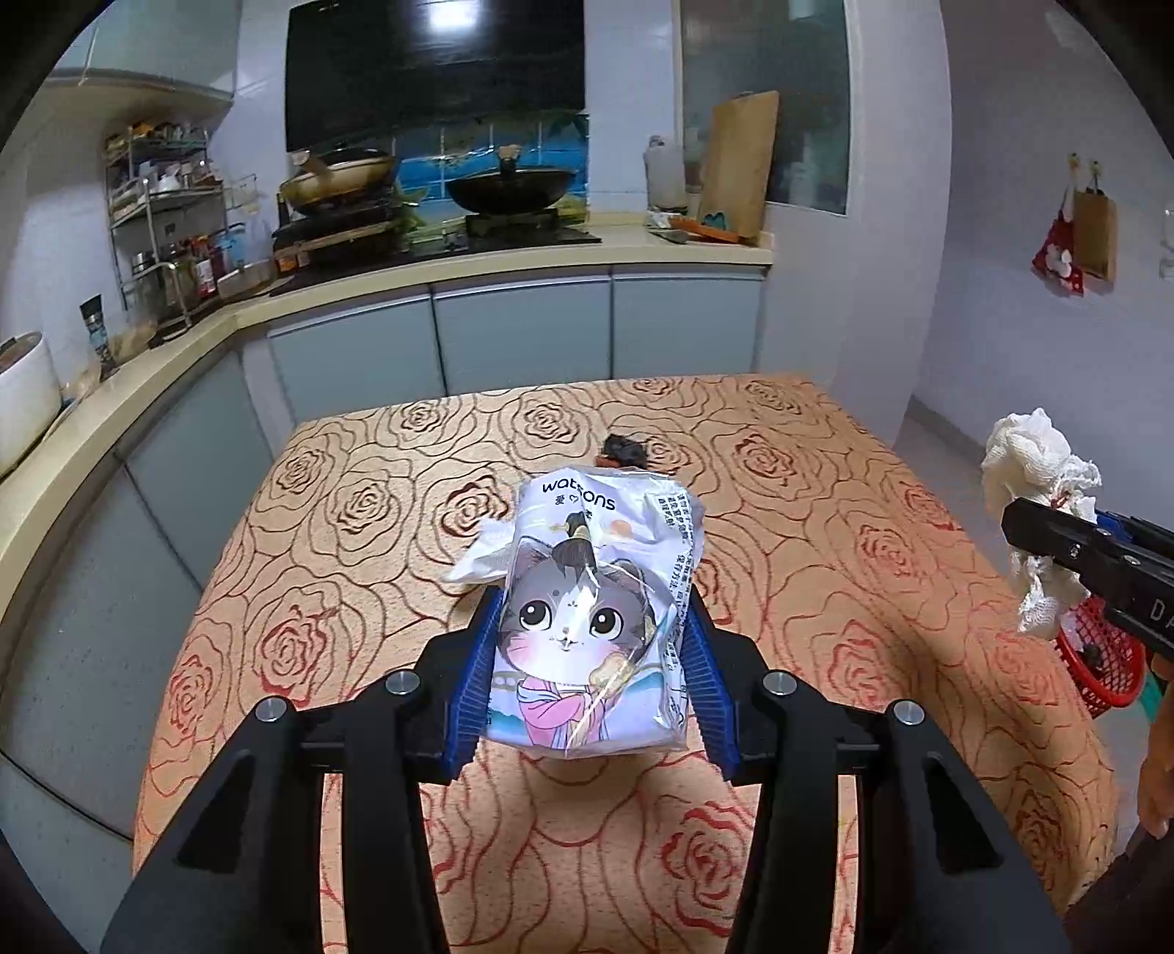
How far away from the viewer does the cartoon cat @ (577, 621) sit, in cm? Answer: It's 9.6 cm away.
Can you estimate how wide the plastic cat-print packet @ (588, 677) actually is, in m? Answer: The plastic cat-print packet @ (588, 677): about 0.041 m.
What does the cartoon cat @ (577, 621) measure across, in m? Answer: Around 0.035 m across.
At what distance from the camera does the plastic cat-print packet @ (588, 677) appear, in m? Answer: That's 0.090 m.
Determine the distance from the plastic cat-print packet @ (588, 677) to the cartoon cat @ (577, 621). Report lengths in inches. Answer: The distance is about 0.5 in.
